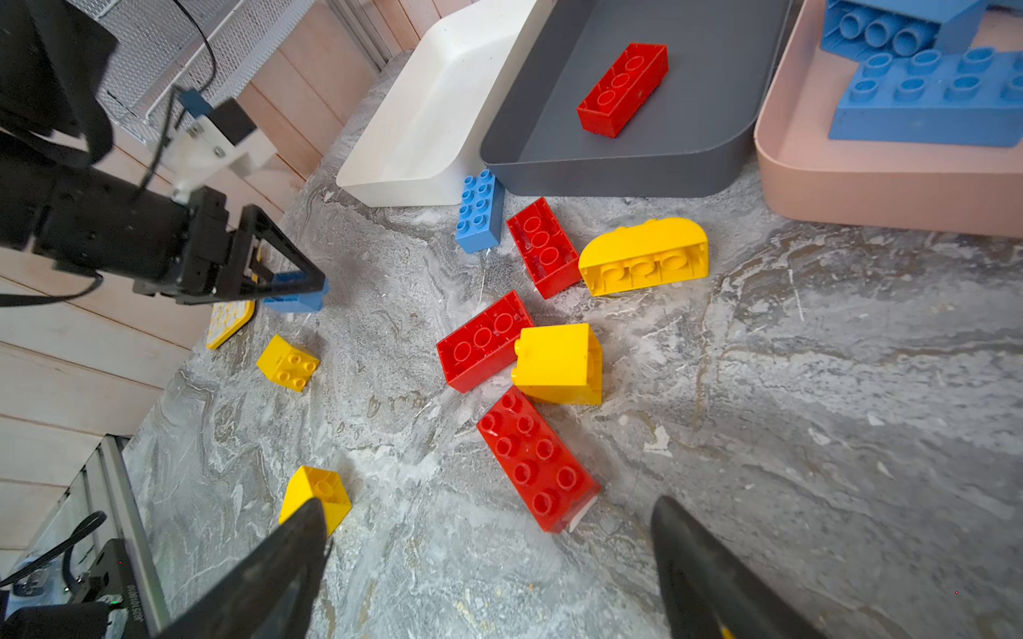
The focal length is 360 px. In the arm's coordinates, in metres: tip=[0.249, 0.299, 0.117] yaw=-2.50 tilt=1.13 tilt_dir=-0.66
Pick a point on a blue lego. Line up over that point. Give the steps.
Blue lego: at (481, 211)
Where the gripper would land: (590, 538)
Offset right in the picture ~ -0.044 m
Offset up in the picture ~ 0.213 m
Picture right, in the arm's axes = (cos(yaw), sin(yaw)) = (cos(-2.50), sin(-2.50)) = (-0.801, -0.598)
Picture up, in the arm's axes = (-sin(yaw), cos(yaw)) = (0.598, -0.801)
Move = offset right * picture right + offset up * picture up = -0.044 * (-0.801, -0.598) + 0.213 * (0.598, -0.801) = (0.163, -0.144) m
New position = tip + move = (0.249, 0.299) + (0.163, -0.144) = (0.412, 0.155) m
Distance to move = sqrt(0.163**2 + (-0.144)**2) = 0.217 m
Already lined up (within 0.02 m)? 0.217 >= 0.02, so no
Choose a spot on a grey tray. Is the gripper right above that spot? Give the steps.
Grey tray: at (584, 34)
Where the gripper would land: (590, 538)
Offset right in the picture ~ 0.068 m
Offset up in the picture ~ 0.411 m
Picture right, in the arm's axes = (cos(yaw), sin(yaw)) = (cos(-2.50), sin(-2.50)) = (-0.801, -0.598)
Picture up, in the arm's axes = (-sin(yaw), cos(yaw)) = (0.598, -0.801)
Move = offset right * picture right + offset up * picture up = 0.068 * (-0.801, -0.598) + 0.411 * (0.598, -0.801) = (0.191, -0.370) m
New position = tip + move = (0.249, 0.299) + (0.191, -0.370) = (0.440, -0.071) m
Distance to move = sqrt(0.191**2 + (-0.370)**2) = 0.416 m
Lined up (within 0.02 m)? 0.416 >= 0.02, so no
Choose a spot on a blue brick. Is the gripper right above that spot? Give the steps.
Blue brick: at (868, 27)
Where the gripper would land: (590, 538)
Offset right in the picture ~ 0.195 m
Offset up in the picture ~ 0.214 m
Picture right, in the arm's axes = (cos(yaw), sin(yaw)) = (cos(-2.50), sin(-2.50)) = (-0.801, -0.598)
Picture up, in the arm's axes = (-sin(yaw), cos(yaw)) = (0.598, -0.801)
Move = offset right * picture right + offset up * picture up = 0.195 * (-0.801, -0.598) + 0.214 * (0.598, -0.801) = (-0.028, -0.288) m
New position = tip + move = (0.249, 0.299) + (-0.028, -0.288) = (0.221, 0.011) m
Distance to move = sqrt((-0.028)**2 + (-0.288)**2) = 0.289 m
Lined up (within 0.02 m)? 0.289 >= 0.02, so no
